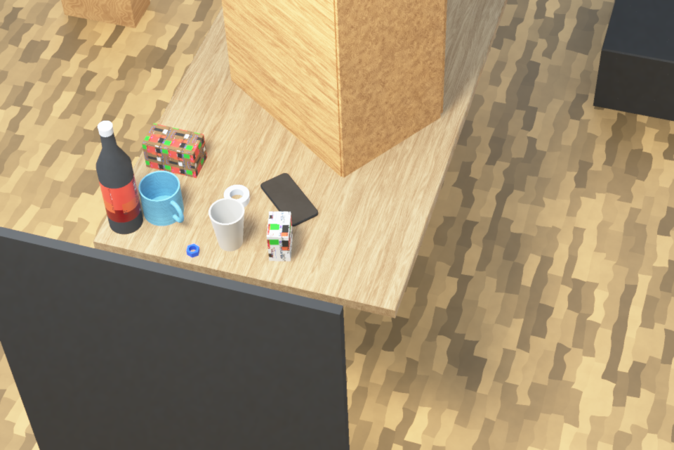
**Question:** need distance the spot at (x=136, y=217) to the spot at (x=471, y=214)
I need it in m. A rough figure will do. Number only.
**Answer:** 1.2

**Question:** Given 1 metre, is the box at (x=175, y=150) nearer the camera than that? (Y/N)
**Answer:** N

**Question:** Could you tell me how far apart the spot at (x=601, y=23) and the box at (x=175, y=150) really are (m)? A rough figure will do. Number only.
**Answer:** 1.9

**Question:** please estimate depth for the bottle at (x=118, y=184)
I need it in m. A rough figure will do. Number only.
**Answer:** 3.0

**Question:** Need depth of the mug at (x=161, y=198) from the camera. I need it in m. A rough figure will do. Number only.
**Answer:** 3.1

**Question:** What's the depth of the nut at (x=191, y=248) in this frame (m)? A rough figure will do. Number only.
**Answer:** 3.0

